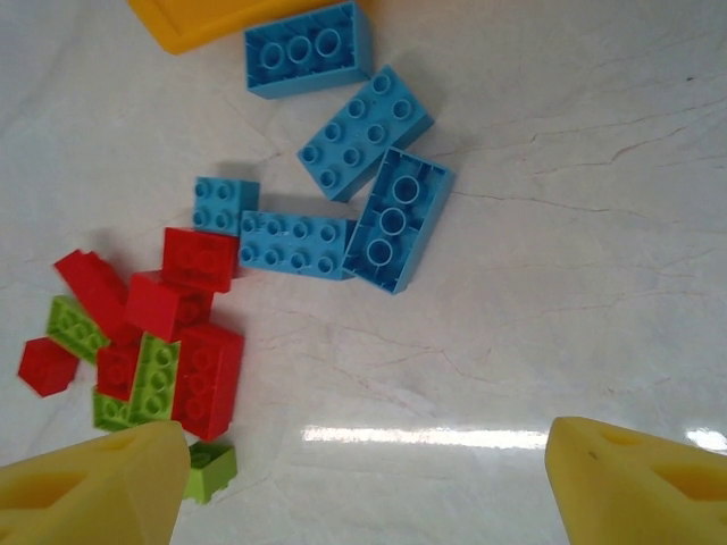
> If pixels are streamed from the bottom row upward, does the green brick at (212,471) arrive after the red block at (210,352)?
no
> Cropping in from just one edge, from which edge, top or bottom, would the green brick at (212,471) survive longer than the red block at (210,352)?
top
> Shifting the gripper to the camera's left: is that moving closer to the red block at (210,352)?
yes
